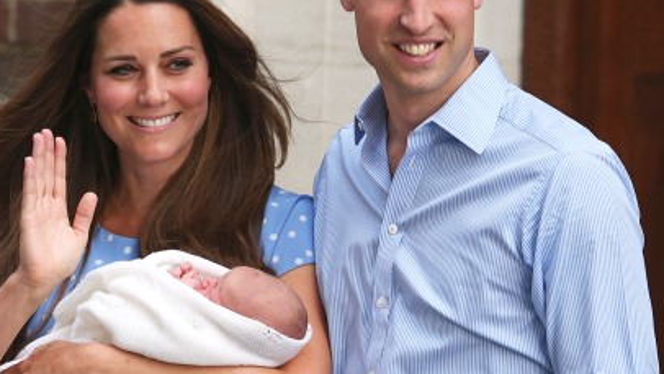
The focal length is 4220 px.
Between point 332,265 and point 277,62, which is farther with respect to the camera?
point 277,62

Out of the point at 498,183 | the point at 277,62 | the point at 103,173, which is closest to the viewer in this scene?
the point at 498,183

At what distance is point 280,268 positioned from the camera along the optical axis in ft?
20.2

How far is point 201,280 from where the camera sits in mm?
5958

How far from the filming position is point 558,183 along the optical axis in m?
5.31

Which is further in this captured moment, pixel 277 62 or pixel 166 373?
pixel 277 62

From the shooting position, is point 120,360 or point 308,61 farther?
point 308,61

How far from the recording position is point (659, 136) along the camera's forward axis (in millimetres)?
9297

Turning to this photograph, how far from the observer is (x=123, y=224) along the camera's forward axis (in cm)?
649

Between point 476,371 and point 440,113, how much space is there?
36cm

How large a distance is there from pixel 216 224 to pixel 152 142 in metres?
0.17

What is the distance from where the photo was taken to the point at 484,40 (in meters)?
8.57

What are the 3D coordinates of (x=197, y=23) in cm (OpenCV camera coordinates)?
(-20, -24, 629)

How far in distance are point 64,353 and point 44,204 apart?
22cm

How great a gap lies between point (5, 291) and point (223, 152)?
0.61m

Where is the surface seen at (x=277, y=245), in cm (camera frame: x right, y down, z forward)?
(-8, 9, 621)

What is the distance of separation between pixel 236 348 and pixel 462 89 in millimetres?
525

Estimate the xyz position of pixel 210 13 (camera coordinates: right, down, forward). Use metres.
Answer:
(-0.18, -0.26, 6.28)

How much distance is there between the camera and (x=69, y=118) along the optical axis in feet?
21.7

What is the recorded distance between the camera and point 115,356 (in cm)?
588

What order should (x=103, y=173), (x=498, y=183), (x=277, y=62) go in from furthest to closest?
(x=277, y=62) > (x=103, y=173) > (x=498, y=183)

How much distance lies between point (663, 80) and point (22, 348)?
3.20m

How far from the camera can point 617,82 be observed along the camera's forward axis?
359 inches
